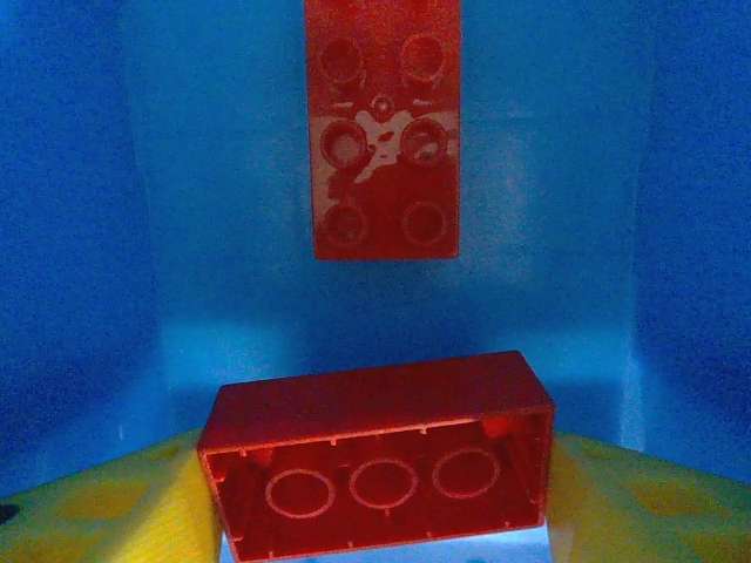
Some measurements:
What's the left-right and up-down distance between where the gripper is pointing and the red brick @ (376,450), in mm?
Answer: left 2, up 6
